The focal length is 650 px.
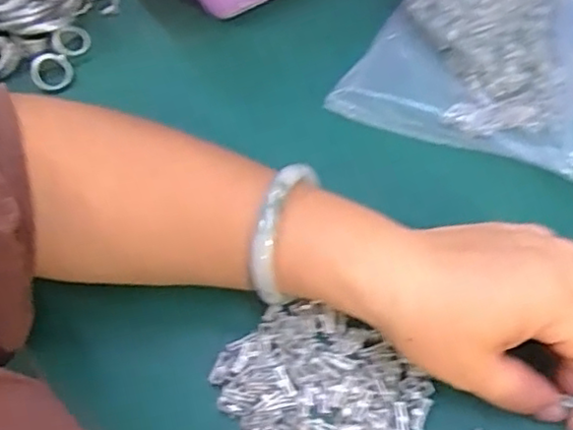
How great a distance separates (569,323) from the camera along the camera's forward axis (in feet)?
0.853

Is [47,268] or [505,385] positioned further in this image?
[47,268]

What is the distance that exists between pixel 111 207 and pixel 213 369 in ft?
0.309

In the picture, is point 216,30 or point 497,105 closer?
point 497,105

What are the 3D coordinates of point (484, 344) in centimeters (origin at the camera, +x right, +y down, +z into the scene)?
(8.4, 5.5, 26.8)

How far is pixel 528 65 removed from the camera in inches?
15.47

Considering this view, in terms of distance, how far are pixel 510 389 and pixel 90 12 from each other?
36.6 cm

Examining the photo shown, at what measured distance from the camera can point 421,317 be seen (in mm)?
268

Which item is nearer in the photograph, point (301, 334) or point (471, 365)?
point (471, 365)

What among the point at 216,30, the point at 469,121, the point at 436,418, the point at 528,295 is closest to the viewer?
the point at 528,295

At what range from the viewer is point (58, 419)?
29.0 cm

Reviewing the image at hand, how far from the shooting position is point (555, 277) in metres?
0.261

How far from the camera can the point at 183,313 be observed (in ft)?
1.103

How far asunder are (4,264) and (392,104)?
23.3 cm

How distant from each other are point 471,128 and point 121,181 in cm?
21.0

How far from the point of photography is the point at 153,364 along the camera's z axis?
0.328m

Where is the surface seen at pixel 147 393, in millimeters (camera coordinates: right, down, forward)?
(-70, 89, 321)

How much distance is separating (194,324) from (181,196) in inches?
2.90

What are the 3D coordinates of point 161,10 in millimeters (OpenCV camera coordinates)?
(-87, -143, 465)

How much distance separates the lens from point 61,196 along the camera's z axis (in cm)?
29.9

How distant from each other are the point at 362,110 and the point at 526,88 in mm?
100

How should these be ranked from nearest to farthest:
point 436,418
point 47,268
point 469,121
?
point 436,418
point 47,268
point 469,121

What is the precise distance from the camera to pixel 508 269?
10.51 inches
